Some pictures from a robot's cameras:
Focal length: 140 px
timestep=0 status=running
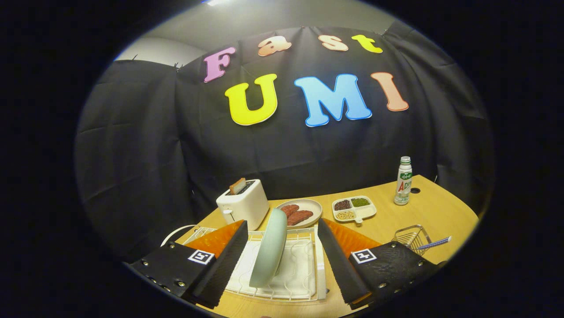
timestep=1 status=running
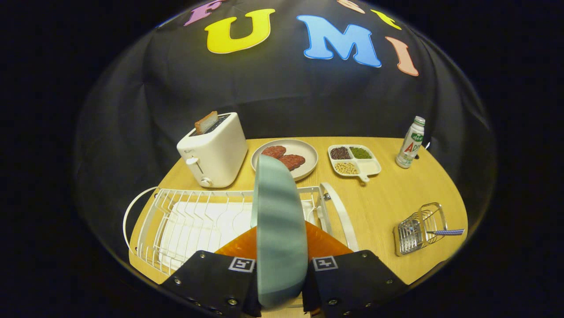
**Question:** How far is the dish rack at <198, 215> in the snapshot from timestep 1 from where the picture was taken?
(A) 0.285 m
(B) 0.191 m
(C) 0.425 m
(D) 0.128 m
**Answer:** A

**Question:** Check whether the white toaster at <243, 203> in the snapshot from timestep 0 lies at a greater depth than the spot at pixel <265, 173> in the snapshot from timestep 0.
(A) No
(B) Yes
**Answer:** A

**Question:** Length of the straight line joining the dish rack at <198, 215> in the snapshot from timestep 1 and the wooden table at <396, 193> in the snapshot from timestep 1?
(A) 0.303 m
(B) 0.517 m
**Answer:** B

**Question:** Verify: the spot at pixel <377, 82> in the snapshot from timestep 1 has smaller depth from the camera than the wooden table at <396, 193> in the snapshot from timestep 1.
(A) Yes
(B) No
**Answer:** B

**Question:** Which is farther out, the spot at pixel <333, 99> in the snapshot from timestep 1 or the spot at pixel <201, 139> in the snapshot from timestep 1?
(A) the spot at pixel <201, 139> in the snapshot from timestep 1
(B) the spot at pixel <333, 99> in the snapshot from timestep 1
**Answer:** B

